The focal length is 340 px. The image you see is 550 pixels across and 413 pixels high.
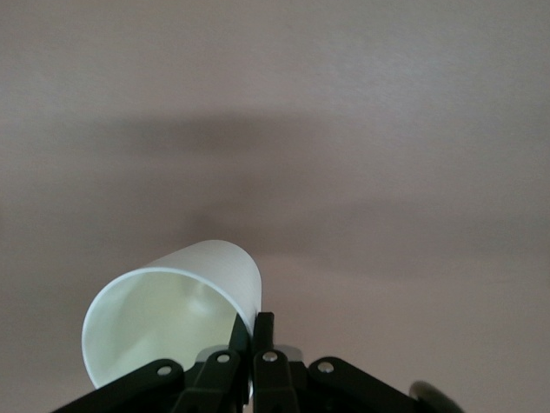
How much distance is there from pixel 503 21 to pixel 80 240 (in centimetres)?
40.1

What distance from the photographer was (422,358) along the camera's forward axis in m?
0.331

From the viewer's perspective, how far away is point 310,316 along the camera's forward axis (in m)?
0.326

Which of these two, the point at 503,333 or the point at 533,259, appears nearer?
the point at 533,259

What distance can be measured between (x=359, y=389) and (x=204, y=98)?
0.799 feet

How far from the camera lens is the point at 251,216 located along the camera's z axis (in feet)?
0.992

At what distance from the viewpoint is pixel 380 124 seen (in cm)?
27.3

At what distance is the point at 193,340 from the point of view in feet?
0.651

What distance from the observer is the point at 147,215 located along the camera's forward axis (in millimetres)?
309

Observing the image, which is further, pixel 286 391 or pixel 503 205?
pixel 503 205

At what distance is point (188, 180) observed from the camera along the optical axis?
29.7cm

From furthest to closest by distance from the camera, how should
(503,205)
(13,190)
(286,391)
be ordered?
(13,190)
(503,205)
(286,391)

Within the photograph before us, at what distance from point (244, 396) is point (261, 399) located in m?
0.043

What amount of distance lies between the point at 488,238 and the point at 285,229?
0.589 feet

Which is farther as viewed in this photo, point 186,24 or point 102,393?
point 186,24

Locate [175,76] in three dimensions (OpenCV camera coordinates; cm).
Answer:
(-8.2, -10.6, 27.4)

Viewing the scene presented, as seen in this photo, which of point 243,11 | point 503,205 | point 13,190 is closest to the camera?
point 243,11

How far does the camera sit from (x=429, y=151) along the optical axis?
276 millimetres

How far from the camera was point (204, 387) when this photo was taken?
0.097 metres

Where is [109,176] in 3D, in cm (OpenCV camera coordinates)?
(-14.9, -2.7, 30.1)

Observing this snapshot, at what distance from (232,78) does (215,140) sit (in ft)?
0.171

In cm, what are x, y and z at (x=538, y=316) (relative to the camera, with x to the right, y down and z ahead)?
(24.6, 10.3, 31.0)
